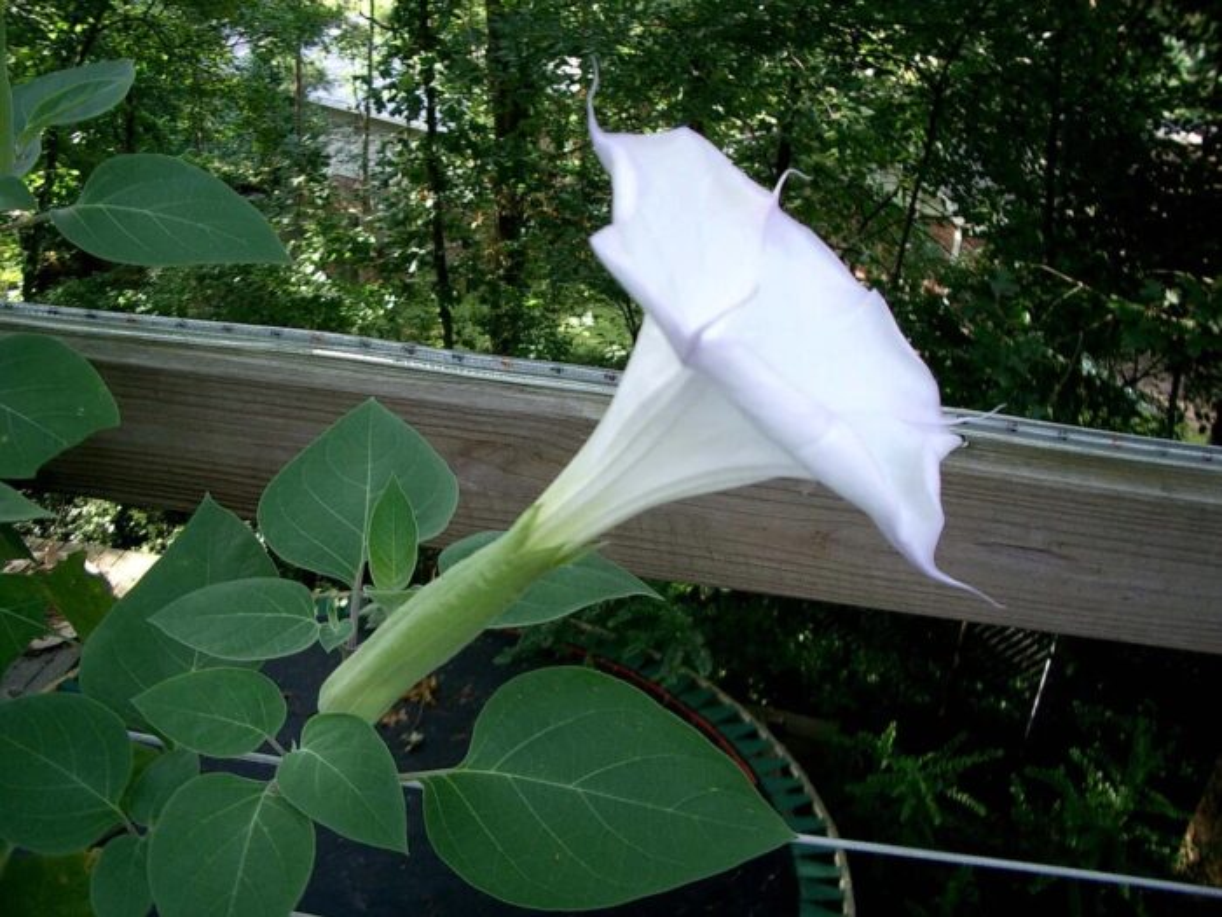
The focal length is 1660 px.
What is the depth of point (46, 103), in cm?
62.6
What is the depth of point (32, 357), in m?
0.641
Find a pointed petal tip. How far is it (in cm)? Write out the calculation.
Pixel: (959, 586)
Edges: (919, 565), (1004, 606)
Apparent size = √((1004 - 919)² + (606 - 565)²) = 94 px
Real size ≈ 2.3 cm
Depth = focal length × real size / apparent size = 1660 × 2.3 / 94 = 40.6 cm
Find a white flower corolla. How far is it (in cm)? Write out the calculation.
Pixel: (700, 399)
Edges: (318, 708), (847, 273)
Apparent size = √((847 - 318)² + (708 - 273)²) = 685 px
Real size ≈ 17.7 cm
Depth = focal length × real size / apparent size = 1660 × 17.7 / 685 = 42.9 cm
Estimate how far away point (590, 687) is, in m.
0.522
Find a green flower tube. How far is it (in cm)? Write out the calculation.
Pixel: (437, 622)
Edges: (318, 710), (535, 542)
Apparent size = √((535 - 318)² + (710 - 542)²) = 274 px
Real size ≈ 7.9 cm
Depth = focal length × real size / apparent size = 1660 × 7.9 / 274 = 47.9 cm
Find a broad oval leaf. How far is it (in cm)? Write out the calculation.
Pixel: (590, 797)
Edges: (426, 786), (782, 821)
Apparent size = √((782 - 426)² + (821 - 786)²) = 358 px
Real size ≈ 11.1 cm
Depth = focal length × real size / apparent size = 1660 × 11.1 / 358 = 51.5 cm
